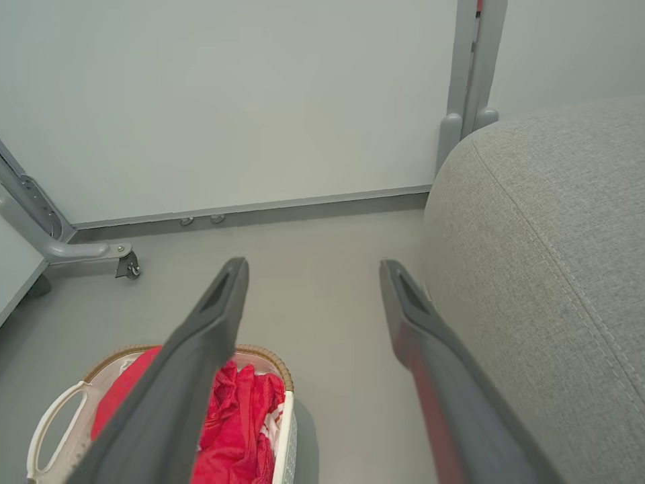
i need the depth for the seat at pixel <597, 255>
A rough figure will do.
24 cm
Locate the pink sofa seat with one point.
I can't spot any pink sofa seat.
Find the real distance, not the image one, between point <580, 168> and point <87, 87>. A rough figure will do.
78 cm
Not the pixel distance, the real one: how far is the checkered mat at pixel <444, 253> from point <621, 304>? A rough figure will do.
I don't see a checkered mat.
